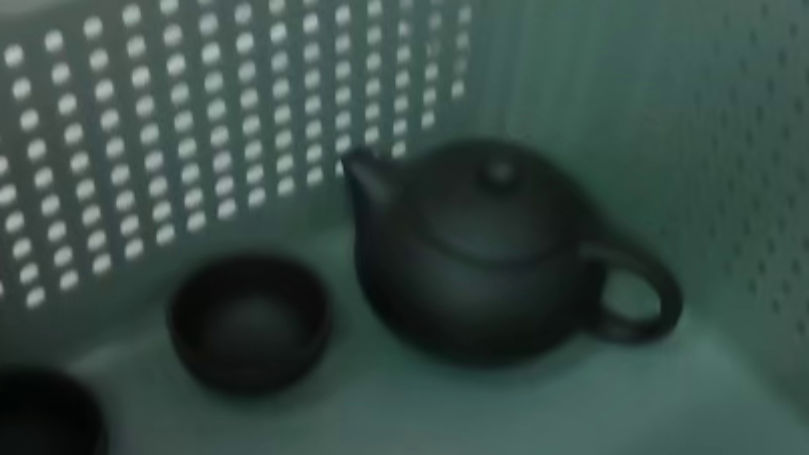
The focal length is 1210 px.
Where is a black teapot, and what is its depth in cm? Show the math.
Position in the image: (484, 257)
Endpoints: (355, 264), (608, 231)
Size in the image = √((608 - 355)² + (264 - 231)²) = 255 px
Physical size ≈ 8.3 cm
Depth = focal length · physical size / size in the image = 1210 · 8.3 / 255 = 39.4 cm
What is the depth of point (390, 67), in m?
0.38
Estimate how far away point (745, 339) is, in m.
0.39
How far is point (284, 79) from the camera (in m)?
0.36
